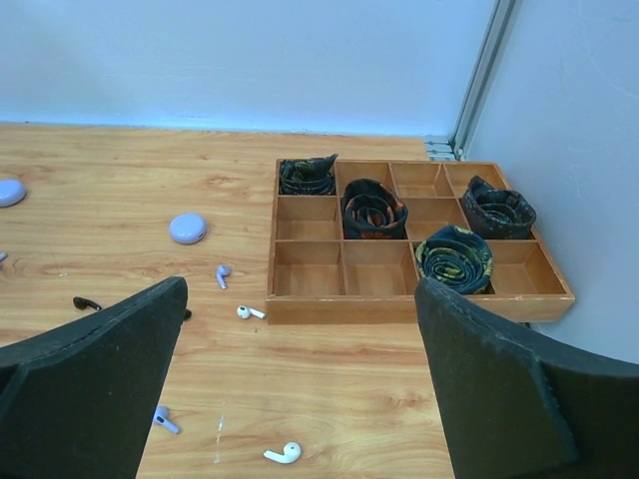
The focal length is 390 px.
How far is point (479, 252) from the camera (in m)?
0.460
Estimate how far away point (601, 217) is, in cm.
41.2
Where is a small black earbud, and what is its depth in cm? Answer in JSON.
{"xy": [81, 303], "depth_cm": 45.0}
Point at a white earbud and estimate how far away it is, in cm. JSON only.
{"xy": [292, 454], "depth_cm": 35.0}
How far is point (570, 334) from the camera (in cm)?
45.5
